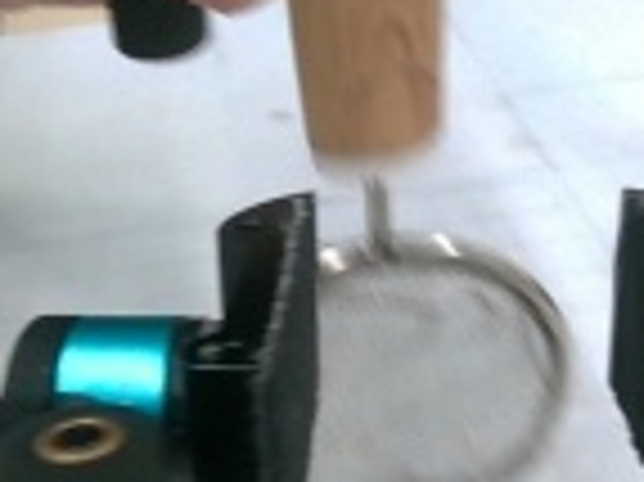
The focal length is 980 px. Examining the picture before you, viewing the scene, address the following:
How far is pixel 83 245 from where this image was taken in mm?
377

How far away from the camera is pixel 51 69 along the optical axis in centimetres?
49.7

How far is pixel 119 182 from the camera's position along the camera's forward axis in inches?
16.17

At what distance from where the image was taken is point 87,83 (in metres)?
0.48

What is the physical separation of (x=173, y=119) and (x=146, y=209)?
71 mm

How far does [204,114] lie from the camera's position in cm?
45.3

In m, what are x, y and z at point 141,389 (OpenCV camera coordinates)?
(-0.014, 0.012, 0.079)

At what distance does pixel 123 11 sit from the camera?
0.23 meters

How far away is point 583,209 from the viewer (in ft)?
1.24

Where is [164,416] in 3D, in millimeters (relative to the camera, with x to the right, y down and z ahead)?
(-12, 14, 77)

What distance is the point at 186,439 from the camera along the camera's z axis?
0.253 ft

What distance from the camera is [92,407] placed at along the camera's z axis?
0.238 feet

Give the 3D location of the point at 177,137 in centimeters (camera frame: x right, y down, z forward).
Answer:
(-6.3, -4.6, 44.0)

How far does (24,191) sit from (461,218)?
180 millimetres
